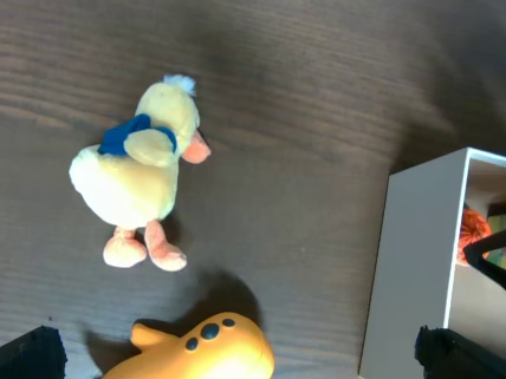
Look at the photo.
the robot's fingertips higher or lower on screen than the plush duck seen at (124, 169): lower
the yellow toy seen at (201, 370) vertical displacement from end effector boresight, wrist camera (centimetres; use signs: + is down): 13.6
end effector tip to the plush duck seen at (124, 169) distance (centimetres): 19.6
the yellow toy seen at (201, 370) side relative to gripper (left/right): left
